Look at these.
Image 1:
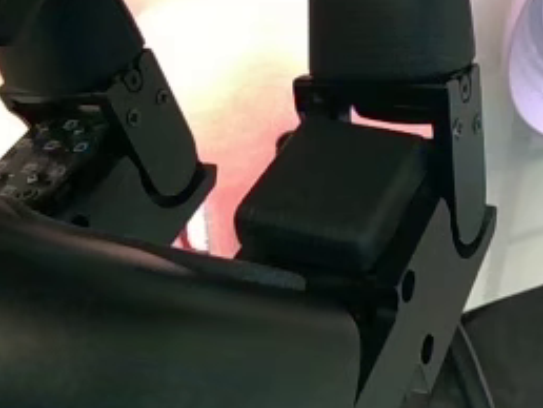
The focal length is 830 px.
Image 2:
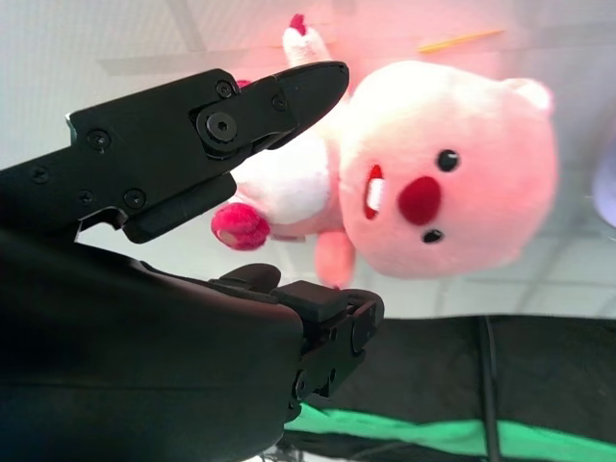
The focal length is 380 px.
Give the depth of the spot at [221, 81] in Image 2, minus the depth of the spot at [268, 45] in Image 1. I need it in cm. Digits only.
-23.7

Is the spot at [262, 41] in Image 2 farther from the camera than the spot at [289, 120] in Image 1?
no

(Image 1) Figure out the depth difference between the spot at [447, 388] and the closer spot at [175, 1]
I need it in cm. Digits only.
63.8

